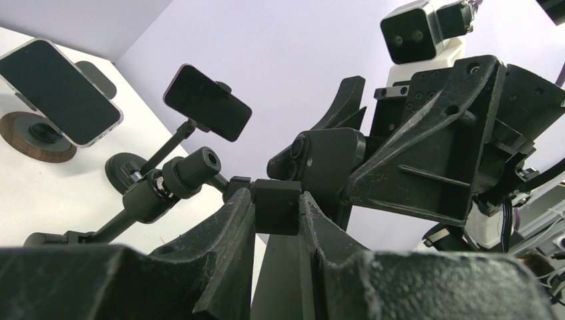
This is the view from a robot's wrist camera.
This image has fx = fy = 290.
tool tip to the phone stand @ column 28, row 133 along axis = 0.196 m
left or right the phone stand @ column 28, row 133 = Left
